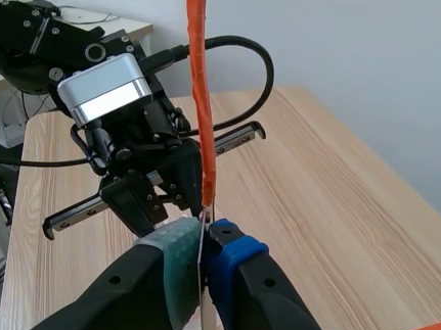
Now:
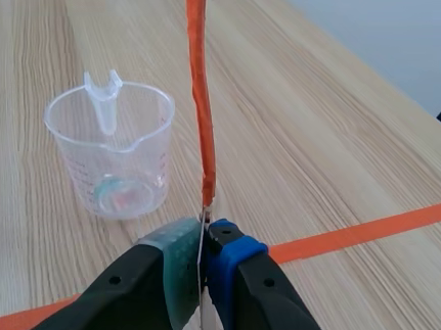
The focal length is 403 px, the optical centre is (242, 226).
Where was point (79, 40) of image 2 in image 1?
hidden
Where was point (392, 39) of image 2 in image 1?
[421, 124]
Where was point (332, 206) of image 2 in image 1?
[360, 321]
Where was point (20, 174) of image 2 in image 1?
hidden
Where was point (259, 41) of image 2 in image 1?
[298, 150]
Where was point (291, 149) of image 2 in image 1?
[326, 264]
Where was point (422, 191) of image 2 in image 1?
[439, 305]
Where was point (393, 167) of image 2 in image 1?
[414, 280]
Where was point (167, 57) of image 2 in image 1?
[221, 171]
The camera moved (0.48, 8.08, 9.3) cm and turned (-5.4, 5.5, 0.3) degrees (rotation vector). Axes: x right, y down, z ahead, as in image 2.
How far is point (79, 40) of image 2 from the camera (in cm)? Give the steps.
Same point in image 1: hidden, so can't triangulate
Depth by eye ≈ 56.4 cm
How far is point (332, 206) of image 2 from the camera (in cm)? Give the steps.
Same point in image 1: (360, 321)
Lens distortion: small
Without the rotation = (360, 321) rotated by (5.4, -5.5, -0.3) degrees = (318, 279)
Disparity in y = 279 − 206 = 73 px
Pixels from centre = 279 − 226 = 53 px
Depth = (focal length × move down − pixels from centre × move ahead) / disparity = (403 × 8.08 − 53 × 9.3) / 73 = (3256.24 − 492.9) / 73 = 2763.34 / 73 = 37.9 cm
